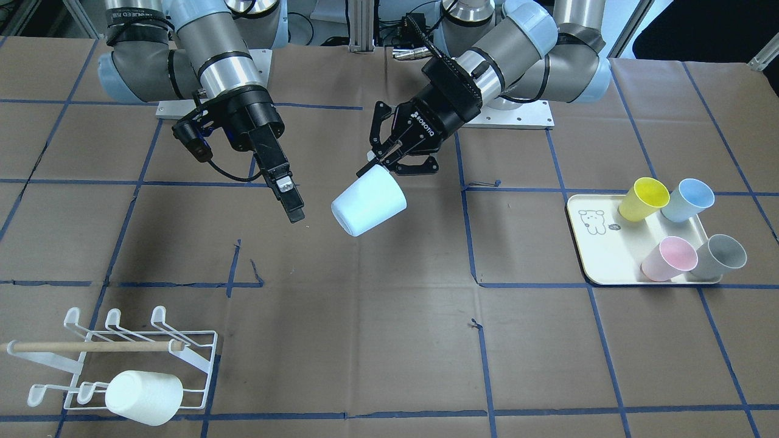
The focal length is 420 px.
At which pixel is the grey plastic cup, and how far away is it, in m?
(722, 252), 0.876 m
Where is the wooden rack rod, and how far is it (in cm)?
(168, 345), 60.9 cm
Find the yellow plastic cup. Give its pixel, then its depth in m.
(649, 196), 0.938 m
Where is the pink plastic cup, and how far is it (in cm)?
(674, 257), 87.6 cm
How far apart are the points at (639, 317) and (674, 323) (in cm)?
6.7
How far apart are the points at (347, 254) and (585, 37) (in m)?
0.575
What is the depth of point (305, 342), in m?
0.794
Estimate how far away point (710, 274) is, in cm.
86.7
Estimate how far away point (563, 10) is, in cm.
66.1
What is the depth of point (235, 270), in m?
0.861
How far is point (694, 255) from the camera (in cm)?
83.9
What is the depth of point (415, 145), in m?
0.579
